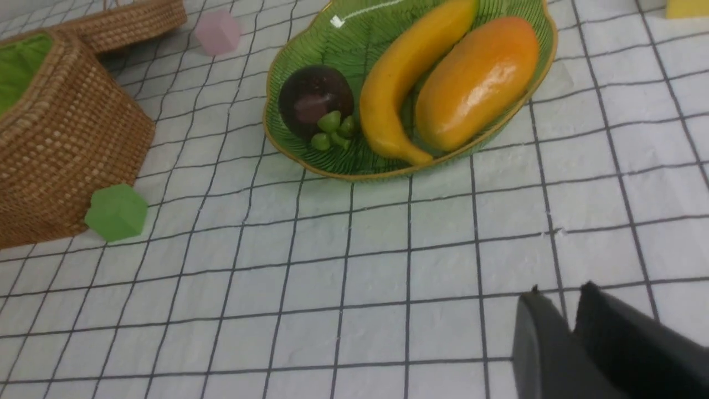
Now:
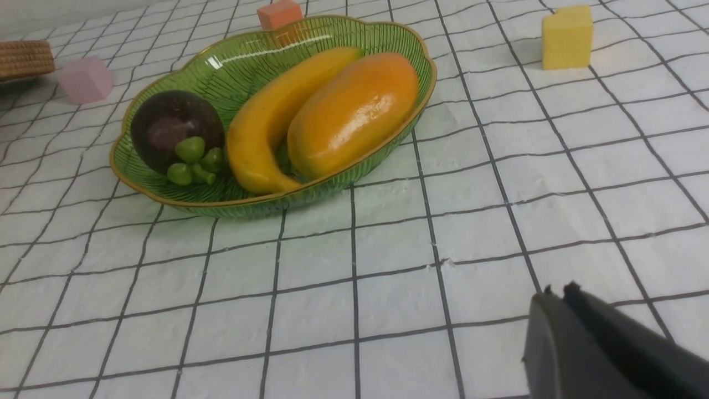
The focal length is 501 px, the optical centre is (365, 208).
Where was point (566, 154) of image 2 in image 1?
[681, 122]
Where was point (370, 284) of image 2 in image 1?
[490, 247]
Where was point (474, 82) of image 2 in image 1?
[592, 35]
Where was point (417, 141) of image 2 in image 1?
[533, 102]
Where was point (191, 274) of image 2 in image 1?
[339, 229]
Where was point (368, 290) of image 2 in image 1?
[489, 253]
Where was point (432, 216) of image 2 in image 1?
[546, 184]
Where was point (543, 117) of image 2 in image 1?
[661, 78]
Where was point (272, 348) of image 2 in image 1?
[412, 297]
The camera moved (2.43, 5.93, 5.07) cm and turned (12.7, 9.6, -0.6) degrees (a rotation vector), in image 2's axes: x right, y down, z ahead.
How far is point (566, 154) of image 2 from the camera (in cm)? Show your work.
Same point in image 1: (681, 122)
Lens distortion: small
With the camera's turn undone = (681, 122) rotated by (-12.7, -9.6, 0.6) degrees = (571, 239)
Disparity in y = 239 − 154 = 85 px
Pixels from centre = 239 − 208 = 31 px
Depth = (focal length × move down − pixels from centre × move ahead) ÷ disparity = (501 × 5.93 − 31 × 5.07) ÷ 85 = (2970.93 − 157.17) ÷ 85 = 2813.76 ÷ 85 = 33.1 cm
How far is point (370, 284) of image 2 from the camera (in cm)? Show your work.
Same point in image 1: (490, 247)
Lens distortion: small
With the camera's turn undone = (490, 247) rotated by (-12.7, -9.6, 0.6) degrees = (406, 361)
Disparity in y = 361 − 284 = 77 px
Pixels from centre = 361 − 208 = 153 px
Depth = (focal length × move down − pixels from centre × move ahead) ÷ disparity = (501 × 5.93 − 153 × 5.07) ÷ 77 = (2970.93 − 775.71) ÷ 77 = 2195.22 ÷ 77 = 28.5 cm
